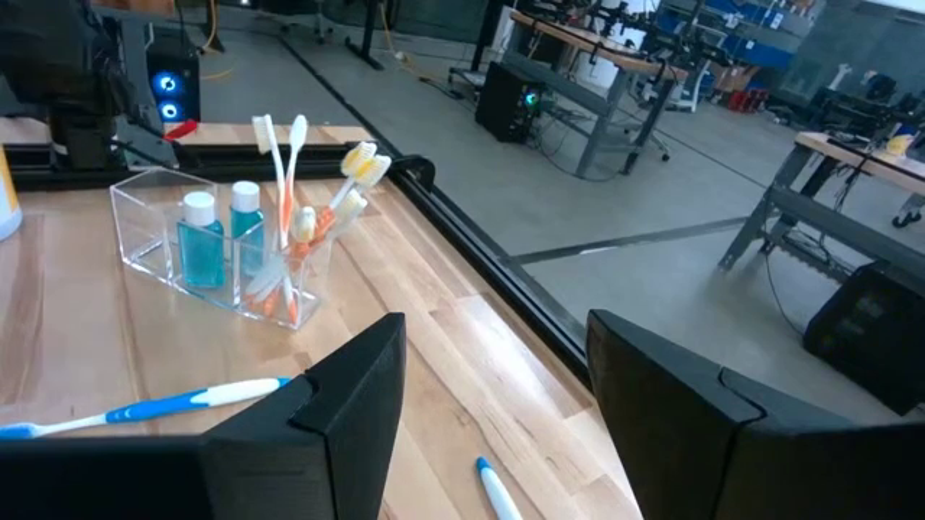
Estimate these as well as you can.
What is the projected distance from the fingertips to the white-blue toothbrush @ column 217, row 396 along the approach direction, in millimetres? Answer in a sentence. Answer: The along-axis distance from the fingertips to the white-blue toothbrush @ column 217, row 396 works out to 186 mm.
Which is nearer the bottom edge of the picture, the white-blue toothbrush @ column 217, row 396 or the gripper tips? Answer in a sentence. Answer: The white-blue toothbrush @ column 217, row 396 is closer to the bottom edge than the gripper tips.
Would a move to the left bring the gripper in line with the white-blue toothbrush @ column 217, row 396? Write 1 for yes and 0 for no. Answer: 1
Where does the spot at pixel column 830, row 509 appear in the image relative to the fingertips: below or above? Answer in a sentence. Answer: In the image, the spot at pixel column 830, row 509 is below the fingertips.
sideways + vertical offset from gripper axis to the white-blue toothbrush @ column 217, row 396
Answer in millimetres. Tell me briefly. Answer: You'd move 187 mm to the left and 160 mm down.
